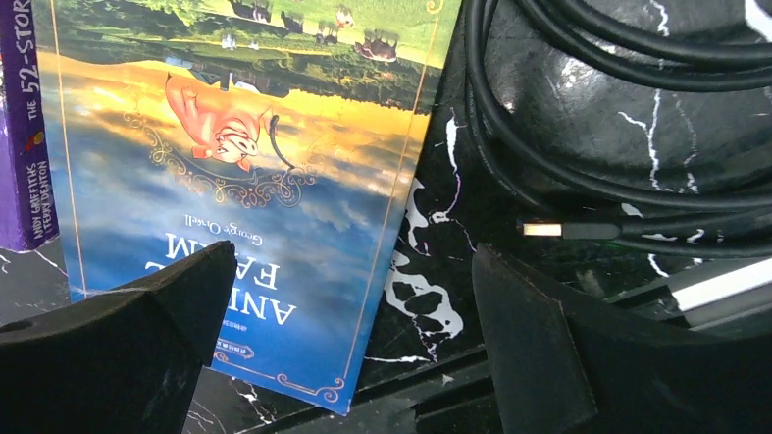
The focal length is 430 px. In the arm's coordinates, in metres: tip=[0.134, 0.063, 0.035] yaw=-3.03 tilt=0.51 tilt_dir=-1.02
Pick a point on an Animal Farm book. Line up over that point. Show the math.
Animal Farm book: at (240, 76)
Where the gripper would land: (364, 226)
Gap right in the image ≈ -0.045 m
Gap up in the image ≈ 0.056 m
Image right, in the arm's axes = (cos(yaw), sin(yaw)) = (cos(-3.03), sin(-3.03)) = (-0.994, -0.111)
Image up, in the arm's axes = (-sin(yaw), cos(yaw)) = (0.111, -0.994)
Move = gap right × image right + gap up × image up = -0.045 × (-0.994, -0.111) + 0.056 × (0.111, -0.994) = (0.051, -0.051) m
New position = tip + move = (0.134, 0.063) + (0.051, -0.051) = (0.185, 0.012) m
Length of the move = √(0.051² + (-0.051)²) = 0.072 m
Lined up before the move (within 0.02 m)? 0.072 ≥ 0.02, so no
